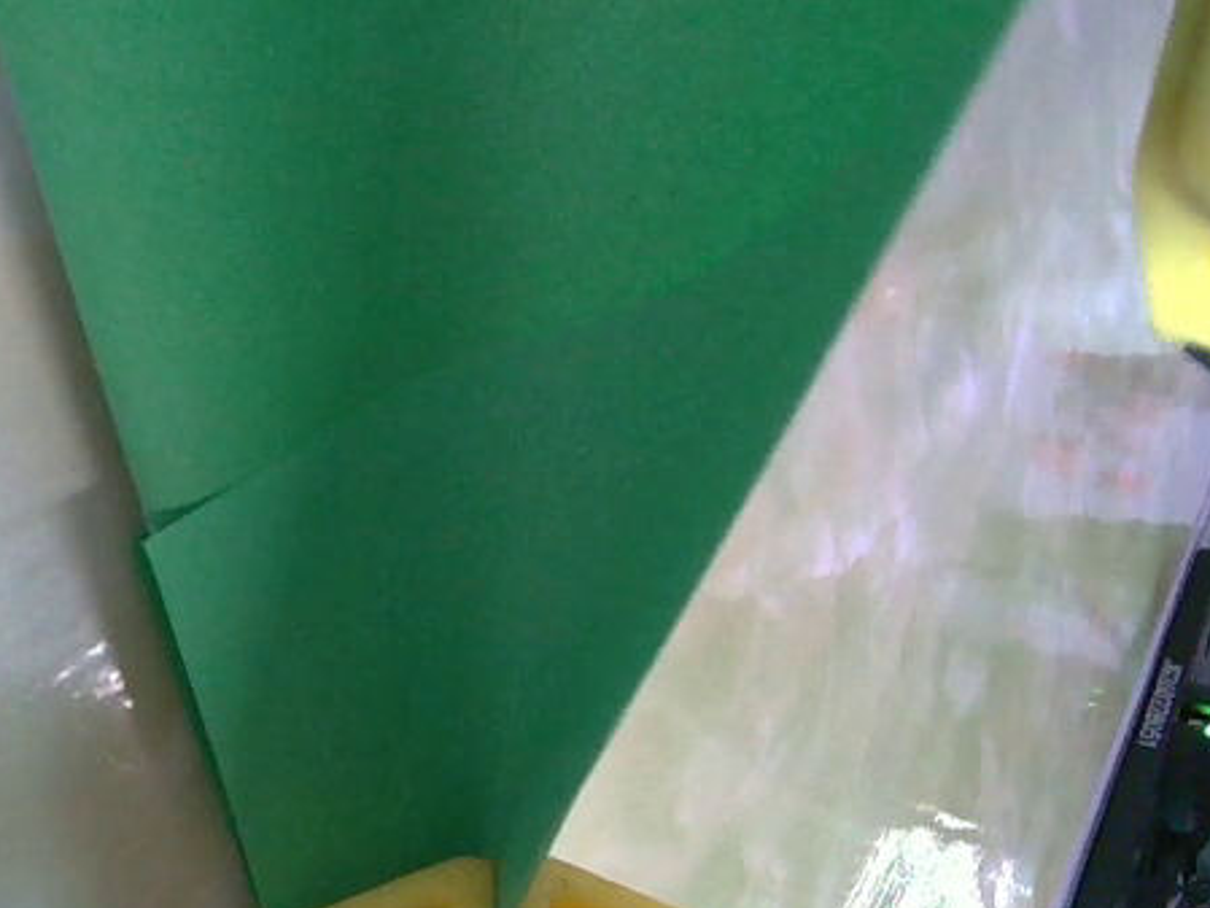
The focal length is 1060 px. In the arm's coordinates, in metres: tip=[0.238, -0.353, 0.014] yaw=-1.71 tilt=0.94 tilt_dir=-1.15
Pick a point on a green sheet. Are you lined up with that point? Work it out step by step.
Green sheet: pixel (486, 351)
Where the gripper would land, going straight down: (463, 833)
Offset right in the image ≈ -0.019 m (measured parallel to the ground, though from here the point appears right of the landing spot)
Offset up in the image ≈ 0.043 m
Image right, in the arm's axes = (cos(yaw), sin(yaw)) = (cos(-1.71), sin(-1.71)) = (-0.139, -0.990)
Image up, in the arm's axes = (-sin(yaw), cos(yaw)) = (0.990, -0.139)
Move = offset right × image right + offset up × image up = -0.019 × (-0.139, -0.990) + 0.043 × (0.990, -0.139) = (0.045, 0.013) m
Goal = tip + move = (0.238, -0.353) + (0.045, 0.013) = (0.283, -0.340) m
Distance to move = √(0.045² + 0.013²) = 0.047 m
Lined up (within 0.02 m)? 0.047 ≥ 0.02, so no
